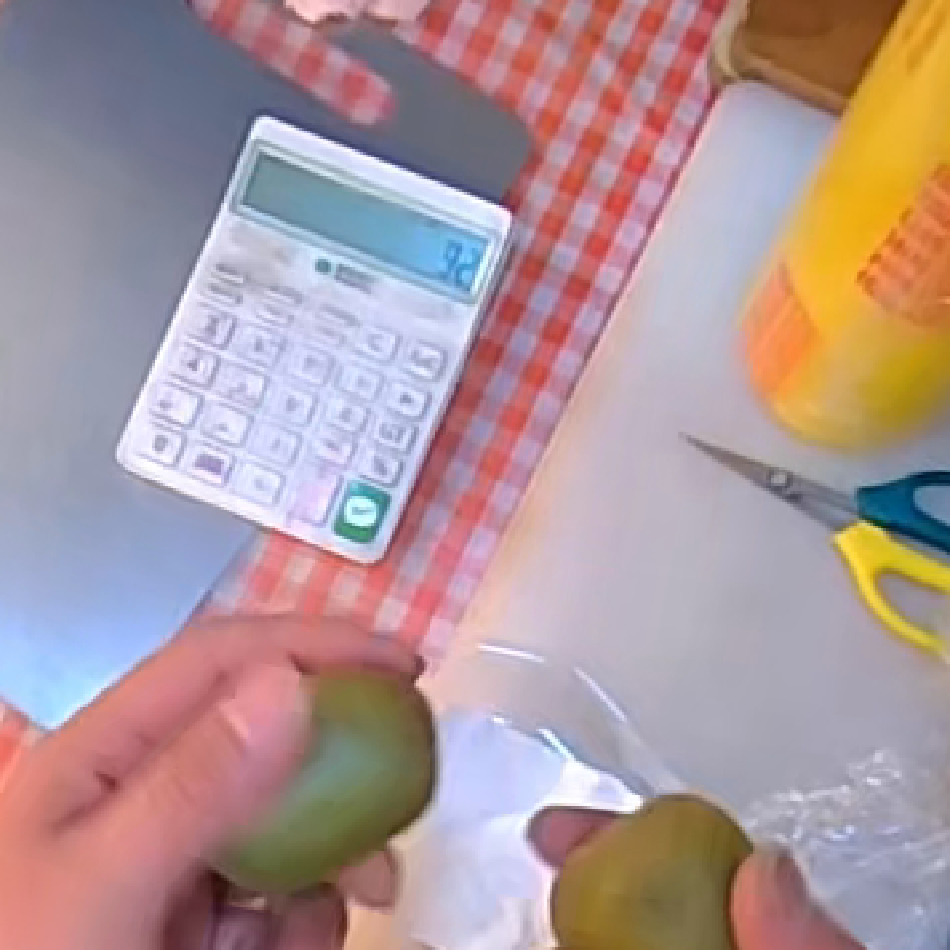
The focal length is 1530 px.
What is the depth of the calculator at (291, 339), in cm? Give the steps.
Edge pixels: (390, 161), (243, 521)
Actual size: about 16.6 cm
Size in the image = sqrt((390 - 243)^2 + (521 - 161)^2) = 389 px
Depth = focal length * actual size / size in the image = 1530 * 16.6 / 389 = 65.3 cm
